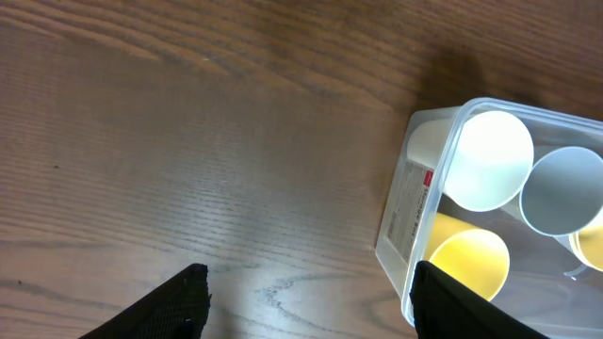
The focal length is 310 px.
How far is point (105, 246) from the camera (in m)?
0.29
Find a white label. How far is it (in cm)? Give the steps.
Location: (417, 174)
Opposite edges: (396, 249), (420, 165)
Size in pixels = √((420 − 396)² + (249 − 165)²) = 87 px
Real size ≈ 7.9 cm
Depth = focal length × real size / size in pixels = 310 × 7.9 / 87 = 28.1 cm
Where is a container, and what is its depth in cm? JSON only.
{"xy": [549, 296], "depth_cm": 38.2}
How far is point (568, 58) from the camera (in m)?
0.32
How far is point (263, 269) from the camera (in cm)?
32.2
